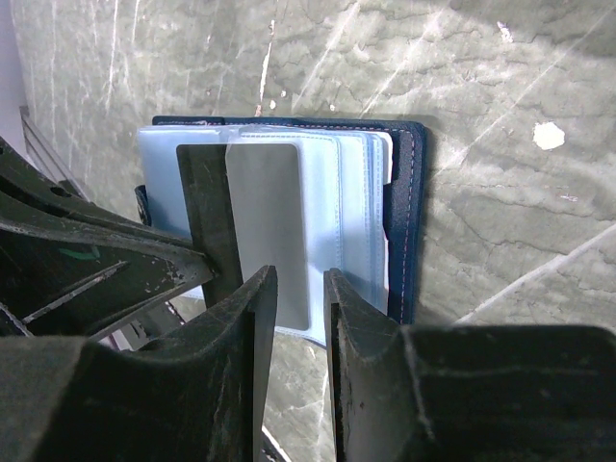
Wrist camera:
The range from the camera to the surface at [321, 119] is 15 cm.
The range from the camera to the surface at [45, 231] is 15 cm.
The range from the camera to the surface at [42, 120] is 49 cm.
The range from the camera to the surface at [143, 83] is 25 cm.
The range from the camera to the surface at [11, 297] is 16 cm.
